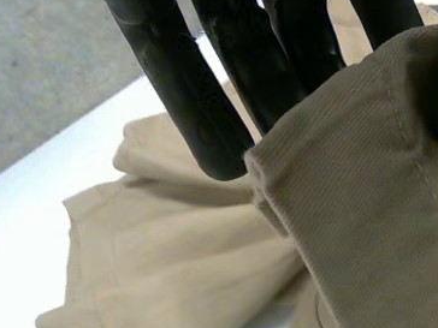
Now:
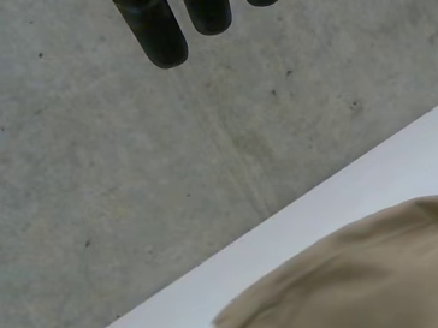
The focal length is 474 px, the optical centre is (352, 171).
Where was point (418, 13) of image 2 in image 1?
out of view
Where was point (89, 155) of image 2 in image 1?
out of view
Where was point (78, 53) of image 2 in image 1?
out of view
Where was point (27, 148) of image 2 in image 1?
out of view
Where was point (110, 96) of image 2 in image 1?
out of view
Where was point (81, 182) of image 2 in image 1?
out of view
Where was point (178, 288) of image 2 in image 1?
[112, 106]
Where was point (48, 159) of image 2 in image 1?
out of view
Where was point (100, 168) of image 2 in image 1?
out of view
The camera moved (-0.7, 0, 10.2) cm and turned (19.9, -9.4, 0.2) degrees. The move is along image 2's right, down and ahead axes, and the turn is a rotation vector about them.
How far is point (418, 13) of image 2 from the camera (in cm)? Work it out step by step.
In image 1: out of view, so can't triangulate
Depth: about 81.8 cm
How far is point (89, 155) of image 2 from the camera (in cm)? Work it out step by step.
In image 1: out of view, so can't triangulate
Depth: about 57.1 cm
